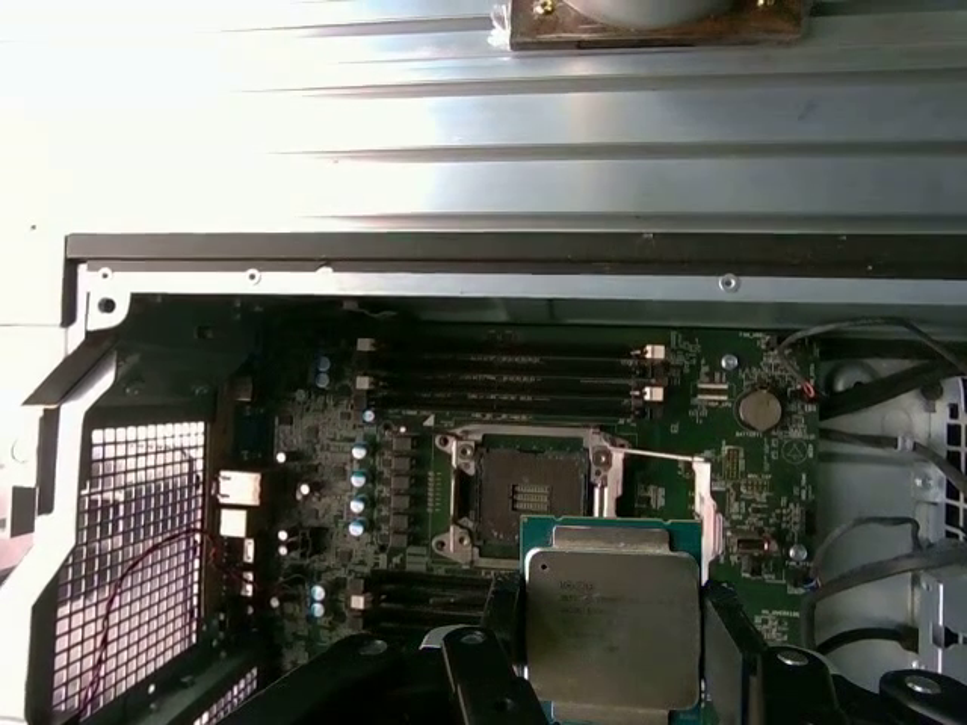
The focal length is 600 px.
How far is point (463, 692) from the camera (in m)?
0.091
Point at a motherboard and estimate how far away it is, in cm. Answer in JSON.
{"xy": [425, 437], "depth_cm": 32.5}
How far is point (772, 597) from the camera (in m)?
0.298
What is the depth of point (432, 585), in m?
0.319
